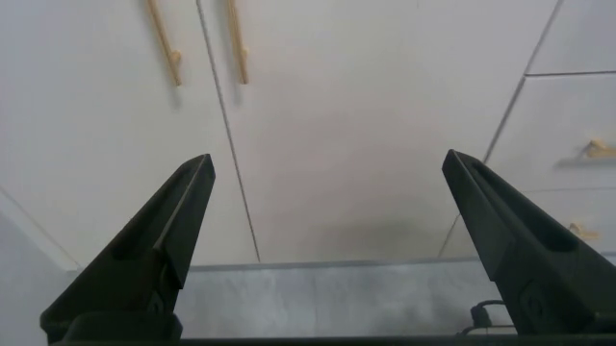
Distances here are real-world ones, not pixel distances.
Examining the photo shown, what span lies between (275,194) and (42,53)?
0.340 meters

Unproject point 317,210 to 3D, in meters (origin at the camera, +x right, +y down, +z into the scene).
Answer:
(0.021, 0.057, 0.551)

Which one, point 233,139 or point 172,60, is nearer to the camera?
point 172,60

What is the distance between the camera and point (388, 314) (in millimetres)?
706

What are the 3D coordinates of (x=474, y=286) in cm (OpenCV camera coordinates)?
(41.1, 26.2, 75.2)

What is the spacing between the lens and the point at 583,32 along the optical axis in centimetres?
33.5

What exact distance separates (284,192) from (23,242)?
0.502m

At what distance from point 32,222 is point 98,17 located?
452 millimetres

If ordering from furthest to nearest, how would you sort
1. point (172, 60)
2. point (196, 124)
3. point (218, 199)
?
1. point (218, 199)
2. point (196, 124)
3. point (172, 60)

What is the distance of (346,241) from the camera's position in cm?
61.9

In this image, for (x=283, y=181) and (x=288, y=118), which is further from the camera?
(x=283, y=181)

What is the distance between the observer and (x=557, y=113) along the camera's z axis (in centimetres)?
40.9

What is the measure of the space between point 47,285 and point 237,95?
0.587 meters

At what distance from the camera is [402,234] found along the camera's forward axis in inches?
23.74

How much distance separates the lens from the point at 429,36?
1.100 ft

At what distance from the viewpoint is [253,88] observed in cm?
37.9

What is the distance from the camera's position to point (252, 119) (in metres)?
0.412

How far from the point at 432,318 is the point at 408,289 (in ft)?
0.257

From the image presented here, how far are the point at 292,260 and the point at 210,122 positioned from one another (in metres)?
0.374

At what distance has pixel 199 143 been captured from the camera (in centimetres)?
43.9

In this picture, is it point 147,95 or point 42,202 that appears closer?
point 147,95

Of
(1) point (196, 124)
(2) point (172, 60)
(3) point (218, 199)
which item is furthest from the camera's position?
(3) point (218, 199)

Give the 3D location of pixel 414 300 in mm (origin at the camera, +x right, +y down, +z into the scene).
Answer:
(255, 284, 727)
